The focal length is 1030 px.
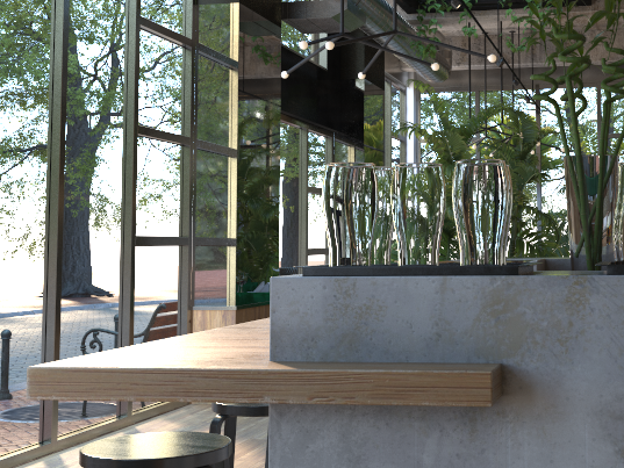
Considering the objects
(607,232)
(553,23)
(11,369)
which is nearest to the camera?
(607,232)

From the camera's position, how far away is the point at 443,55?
14.5 m

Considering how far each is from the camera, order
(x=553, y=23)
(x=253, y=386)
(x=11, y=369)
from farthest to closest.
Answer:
(x=11, y=369), (x=553, y=23), (x=253, y=386)

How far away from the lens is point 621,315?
1720 millimetres

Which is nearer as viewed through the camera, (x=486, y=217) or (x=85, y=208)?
(x=486, y=217)

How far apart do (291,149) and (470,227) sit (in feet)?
31.0

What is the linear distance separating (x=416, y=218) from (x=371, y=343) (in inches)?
9.6

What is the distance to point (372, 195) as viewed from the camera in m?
1.91

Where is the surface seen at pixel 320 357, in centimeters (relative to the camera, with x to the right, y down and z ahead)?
(2, 22, 188)

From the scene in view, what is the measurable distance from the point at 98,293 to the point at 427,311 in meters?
5.83

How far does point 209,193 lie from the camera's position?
8665 millimetres

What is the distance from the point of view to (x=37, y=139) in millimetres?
6685

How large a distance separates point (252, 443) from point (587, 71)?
418 inches

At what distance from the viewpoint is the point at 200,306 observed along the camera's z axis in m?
8.68

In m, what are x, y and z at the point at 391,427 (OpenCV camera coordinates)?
(0.14, 0.34, 1.84)

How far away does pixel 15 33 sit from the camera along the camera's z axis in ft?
21.1

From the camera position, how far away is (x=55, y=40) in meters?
6.84

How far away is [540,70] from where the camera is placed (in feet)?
52.0

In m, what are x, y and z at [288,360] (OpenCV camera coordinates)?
(-0.04, 0.23, 1.90)

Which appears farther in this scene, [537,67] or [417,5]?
[537,67]

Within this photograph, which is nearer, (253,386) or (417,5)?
(253,386)

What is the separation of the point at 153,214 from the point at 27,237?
167 centimetres

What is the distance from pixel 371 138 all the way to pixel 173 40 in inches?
186
